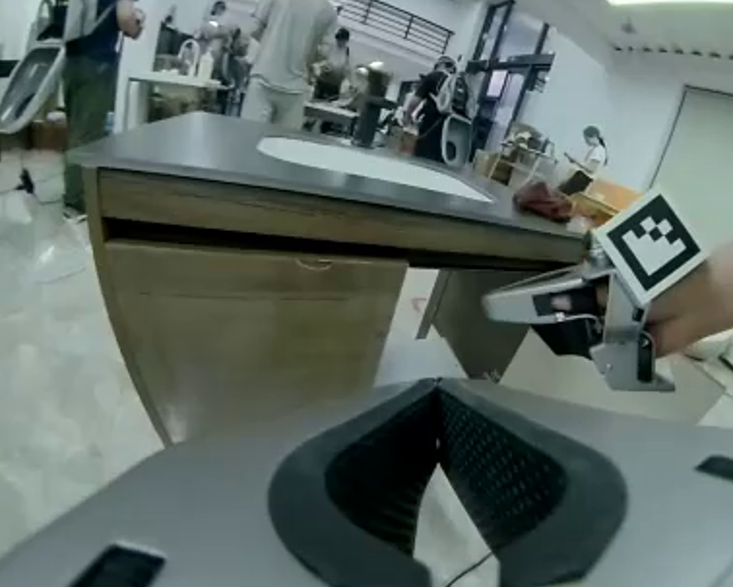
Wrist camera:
Pixel (522,210) has a depth from the camera of 18.2 inches.
Of pixel (483,26) and pixel (584,241), the one with the larger depth is pixel (483,26).
The depth of pixel (390,43) is 210.4 inches.
The direct distance between pixel (522,210) and pixel (483,254) works out to 5.8 inches.
